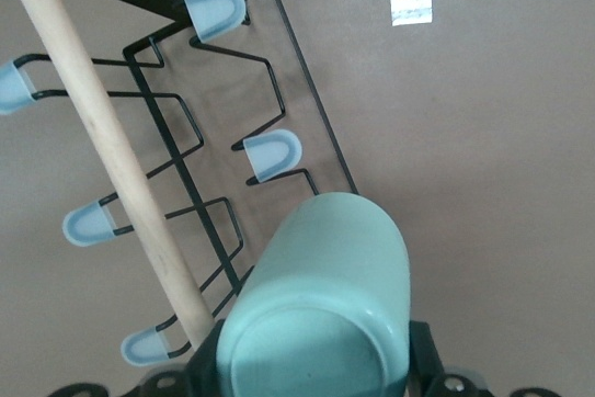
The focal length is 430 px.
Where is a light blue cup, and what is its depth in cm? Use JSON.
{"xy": [312, 349], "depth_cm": 11.8}
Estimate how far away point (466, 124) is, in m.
0.328
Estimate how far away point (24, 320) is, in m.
0.400
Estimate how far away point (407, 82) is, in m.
0.326
